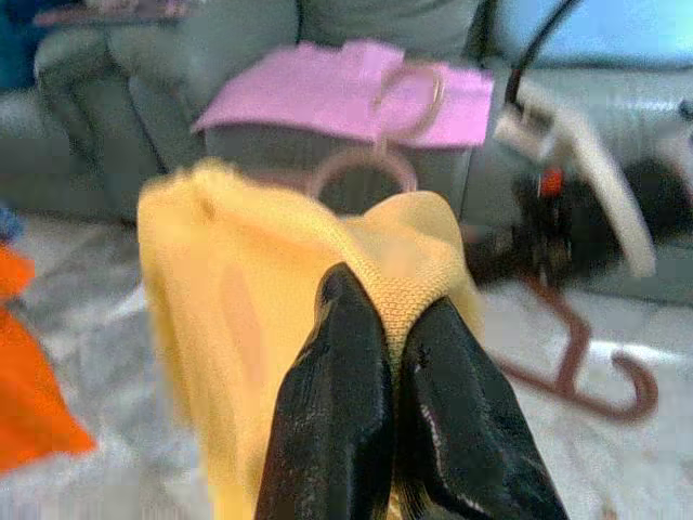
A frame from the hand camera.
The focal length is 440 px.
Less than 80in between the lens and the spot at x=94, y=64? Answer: yes
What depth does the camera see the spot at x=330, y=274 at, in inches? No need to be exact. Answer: 3in
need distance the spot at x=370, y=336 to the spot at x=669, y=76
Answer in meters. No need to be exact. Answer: 1.14m
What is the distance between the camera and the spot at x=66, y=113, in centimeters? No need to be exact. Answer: 106cm
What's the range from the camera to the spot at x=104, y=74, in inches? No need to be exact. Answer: 39in
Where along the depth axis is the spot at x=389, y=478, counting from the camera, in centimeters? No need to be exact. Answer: 6cm
